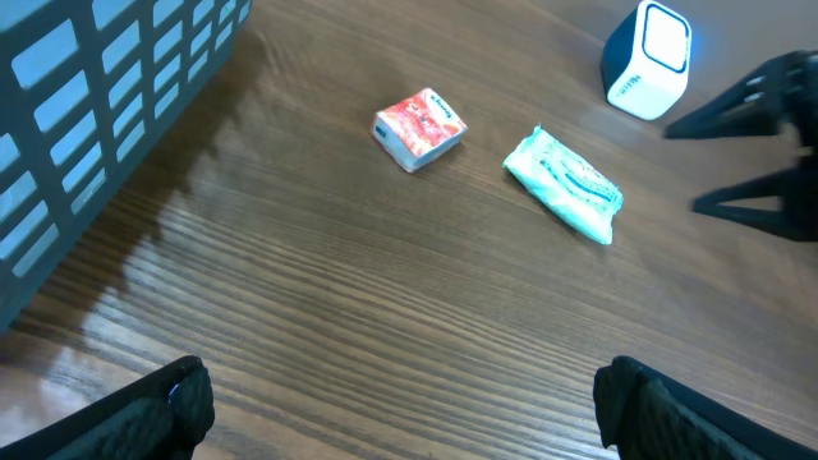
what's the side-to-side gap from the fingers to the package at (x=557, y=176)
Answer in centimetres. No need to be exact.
right by 14 cm
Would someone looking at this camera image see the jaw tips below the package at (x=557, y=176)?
yes
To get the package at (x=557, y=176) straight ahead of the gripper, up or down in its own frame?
down
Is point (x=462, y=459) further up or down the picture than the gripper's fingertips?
down
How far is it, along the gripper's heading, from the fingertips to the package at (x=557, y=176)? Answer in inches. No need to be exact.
12 in
